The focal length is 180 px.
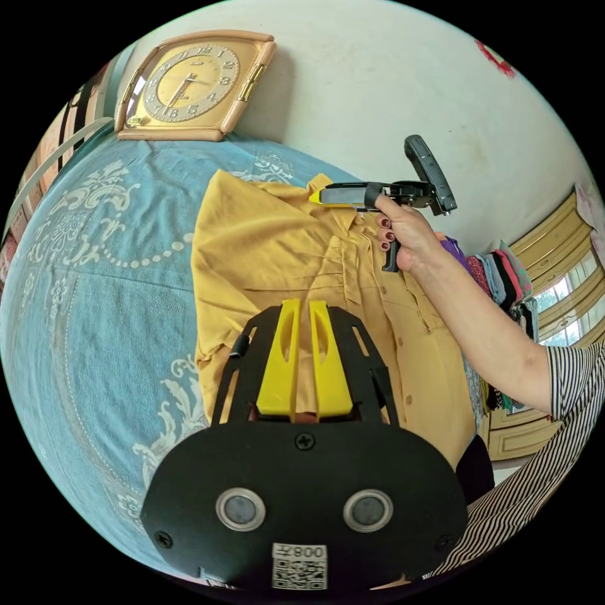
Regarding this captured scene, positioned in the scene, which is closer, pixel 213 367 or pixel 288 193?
pixel 213 367

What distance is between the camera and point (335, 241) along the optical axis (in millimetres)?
340

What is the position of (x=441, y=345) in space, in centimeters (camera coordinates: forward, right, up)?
(40.7, 39.4, -11.1)

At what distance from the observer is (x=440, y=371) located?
366mm

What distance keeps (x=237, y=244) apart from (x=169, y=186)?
20.7 centimetres

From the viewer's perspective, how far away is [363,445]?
0.044 meters

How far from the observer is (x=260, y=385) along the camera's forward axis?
0.225 ft

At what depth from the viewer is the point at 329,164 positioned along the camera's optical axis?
21.08 inches

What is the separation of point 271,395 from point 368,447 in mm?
41

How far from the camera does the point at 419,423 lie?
0.269 metres

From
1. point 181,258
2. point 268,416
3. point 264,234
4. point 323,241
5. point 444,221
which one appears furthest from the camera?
point 444,221

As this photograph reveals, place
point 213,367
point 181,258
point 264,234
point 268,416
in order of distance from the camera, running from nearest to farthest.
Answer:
1. point 268,416
2. point 213,367
3. point 181,258
4. point 264,234

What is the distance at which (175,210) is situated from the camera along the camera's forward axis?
0.217 m

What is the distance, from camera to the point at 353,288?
0.309 meters

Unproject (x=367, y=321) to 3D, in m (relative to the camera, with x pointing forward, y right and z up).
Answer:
(0.302, 0.114, -0.026)

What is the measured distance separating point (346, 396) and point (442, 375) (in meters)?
0.488

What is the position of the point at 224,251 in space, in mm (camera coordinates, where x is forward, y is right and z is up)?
(217, -106, 75)

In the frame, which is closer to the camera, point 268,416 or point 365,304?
point 268,416

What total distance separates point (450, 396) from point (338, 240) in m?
0.518

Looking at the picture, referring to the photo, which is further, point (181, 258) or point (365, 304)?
point (365, 304)

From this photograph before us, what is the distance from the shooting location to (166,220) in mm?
204

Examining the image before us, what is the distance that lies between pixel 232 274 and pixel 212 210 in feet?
0.381

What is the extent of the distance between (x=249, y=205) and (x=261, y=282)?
0.142 meters
